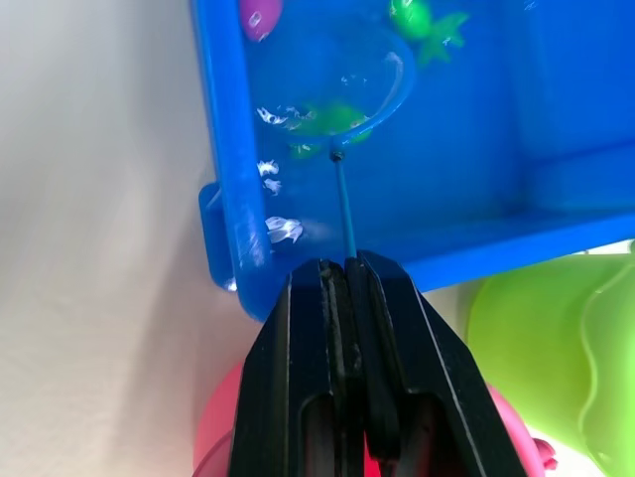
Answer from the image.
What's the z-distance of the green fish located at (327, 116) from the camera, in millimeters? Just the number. 179
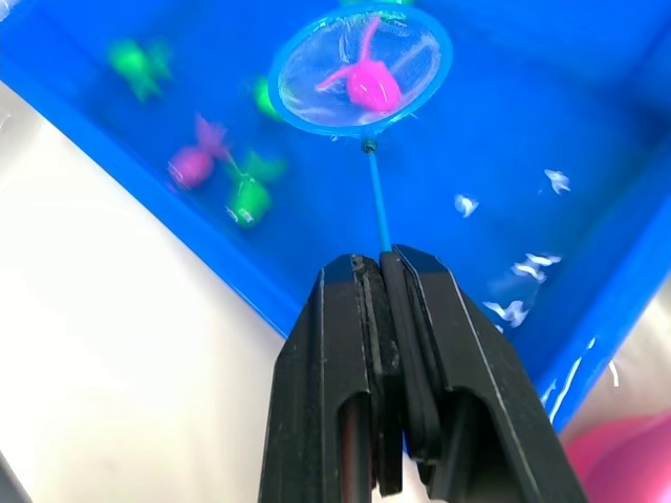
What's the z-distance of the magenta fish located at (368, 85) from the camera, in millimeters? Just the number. 168
